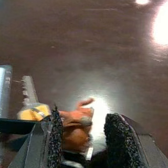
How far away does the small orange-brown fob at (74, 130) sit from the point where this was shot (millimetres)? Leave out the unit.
119
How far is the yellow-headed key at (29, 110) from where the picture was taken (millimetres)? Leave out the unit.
143
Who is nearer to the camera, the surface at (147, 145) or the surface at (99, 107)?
surface at (147, 145)
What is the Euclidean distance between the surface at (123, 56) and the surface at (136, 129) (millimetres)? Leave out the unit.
108
